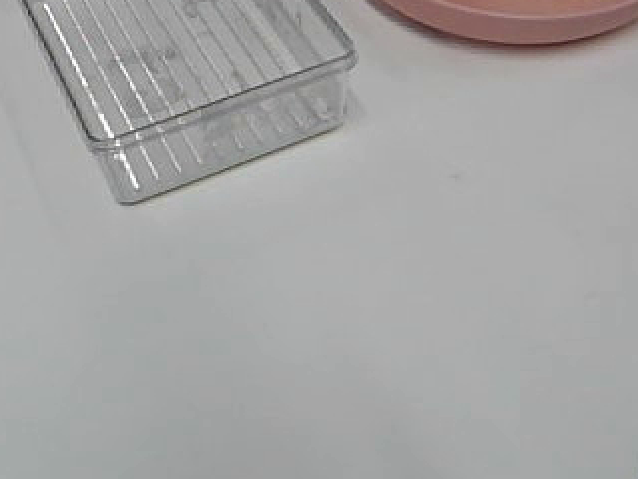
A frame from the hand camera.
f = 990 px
1. I want to know how far the spot at pixel (183,1) is from the camera. No need to be exact.
565 millimeters
2. I'd like the distance from the camera to the spot at pixel (382,231). No need to be exact.
458 millimeters
3. Does the spot at pixel (265,421) or the spot at pixel (123,41) sit farther from the camera?
the spot at pixel (123,41)
4. how much deeper in the frame is the spot at pixel (410,55) than the spot at pixel (558,291)
No need to be exact.
98 millimeters
5. How far off is the spot at pixel (474,423) from whoever took this picture? No need to be exact.
396 millimeters
6. need distance the spot at pixel (183,1) to the spot at pixel (382,231)
No need to be exact.
203 millimeters
